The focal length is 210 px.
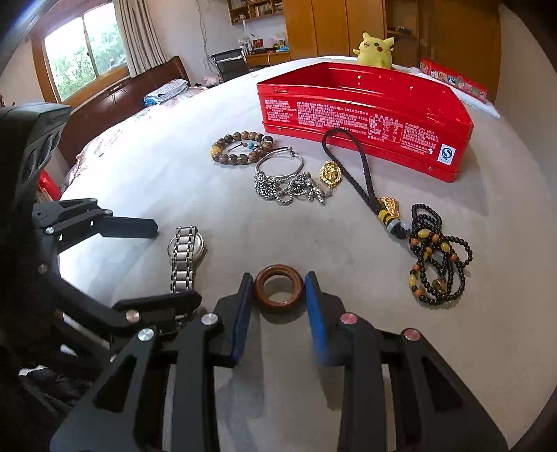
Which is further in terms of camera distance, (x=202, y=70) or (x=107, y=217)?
(x=202, y=70)

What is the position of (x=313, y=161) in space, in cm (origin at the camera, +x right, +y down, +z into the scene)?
(3.3, -6.5, 20.3)

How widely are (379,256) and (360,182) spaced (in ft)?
0.248

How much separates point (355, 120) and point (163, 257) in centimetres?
21.5

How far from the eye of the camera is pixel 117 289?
0.439 feet

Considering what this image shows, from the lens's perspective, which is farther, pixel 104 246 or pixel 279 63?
pixel 279 63

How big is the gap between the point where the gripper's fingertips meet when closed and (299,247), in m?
0.029

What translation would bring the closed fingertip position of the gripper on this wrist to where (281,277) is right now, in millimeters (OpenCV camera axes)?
(0, -6, 0)

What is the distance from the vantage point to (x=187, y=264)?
13.8 cm

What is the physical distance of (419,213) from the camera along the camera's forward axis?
0.147 metres

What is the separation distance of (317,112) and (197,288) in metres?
0.201

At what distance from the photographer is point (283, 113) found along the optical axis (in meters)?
0.225

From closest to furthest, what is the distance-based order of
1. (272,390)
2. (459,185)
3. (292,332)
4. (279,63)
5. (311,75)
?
1. (272,390)
2. (292,332)
3. (459,185)
4. (311,75)
5. (279,63)

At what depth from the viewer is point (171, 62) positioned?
5.785ft

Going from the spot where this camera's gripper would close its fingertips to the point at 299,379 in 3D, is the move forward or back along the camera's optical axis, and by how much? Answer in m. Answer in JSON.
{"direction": "back", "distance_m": 0.041}

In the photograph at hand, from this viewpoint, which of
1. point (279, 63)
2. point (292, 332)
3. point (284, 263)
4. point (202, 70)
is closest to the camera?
point (292, 332)

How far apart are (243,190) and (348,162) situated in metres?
0.105

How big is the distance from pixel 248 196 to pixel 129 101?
2.588 metres

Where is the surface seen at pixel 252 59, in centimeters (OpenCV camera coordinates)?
(-34.5, -216.4, 211.3)

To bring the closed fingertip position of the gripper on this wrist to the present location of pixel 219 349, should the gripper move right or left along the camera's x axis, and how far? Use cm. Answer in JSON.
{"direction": "left", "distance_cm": 2.3}

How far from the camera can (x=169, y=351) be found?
6.2 cm

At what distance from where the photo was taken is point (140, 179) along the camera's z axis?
235mm

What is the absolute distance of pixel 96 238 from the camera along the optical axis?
7.00 inches

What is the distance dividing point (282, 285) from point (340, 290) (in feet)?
0.114

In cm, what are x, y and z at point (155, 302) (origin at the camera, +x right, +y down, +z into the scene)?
(-6.4, 3.9, 9.2)

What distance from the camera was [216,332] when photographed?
2.86 inches

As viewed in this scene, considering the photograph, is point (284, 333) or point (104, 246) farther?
point (104, 246)
